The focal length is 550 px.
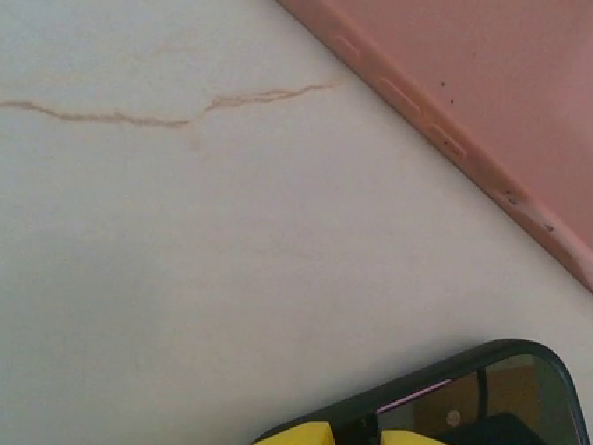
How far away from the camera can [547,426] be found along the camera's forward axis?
11.0cm

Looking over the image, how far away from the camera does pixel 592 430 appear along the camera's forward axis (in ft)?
0.417

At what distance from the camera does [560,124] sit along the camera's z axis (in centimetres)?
13.4

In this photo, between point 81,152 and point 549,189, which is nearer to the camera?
point 81,152

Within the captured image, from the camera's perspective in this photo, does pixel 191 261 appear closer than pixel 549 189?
Yes

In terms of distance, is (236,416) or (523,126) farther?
(523,126)

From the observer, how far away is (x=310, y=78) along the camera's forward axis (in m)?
0.112

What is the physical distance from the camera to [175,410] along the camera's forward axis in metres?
0.093

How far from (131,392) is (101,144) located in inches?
1.64

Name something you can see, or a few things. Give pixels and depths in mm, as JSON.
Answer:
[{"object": "empty pink case", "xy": [523, 76], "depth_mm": 131}]

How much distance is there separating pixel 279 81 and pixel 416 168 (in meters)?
0.034

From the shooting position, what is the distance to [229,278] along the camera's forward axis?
100 millimetres

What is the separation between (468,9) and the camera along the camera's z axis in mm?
127

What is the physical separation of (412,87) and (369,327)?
0.160ft

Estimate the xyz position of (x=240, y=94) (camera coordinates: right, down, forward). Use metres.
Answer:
(-0.010, -0.024, 0.106)

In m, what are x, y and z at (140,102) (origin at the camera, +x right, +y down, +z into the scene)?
(-0.027, -0.021, 0.099)

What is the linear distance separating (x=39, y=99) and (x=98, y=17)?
0.018 metres

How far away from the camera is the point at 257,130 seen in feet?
0.348
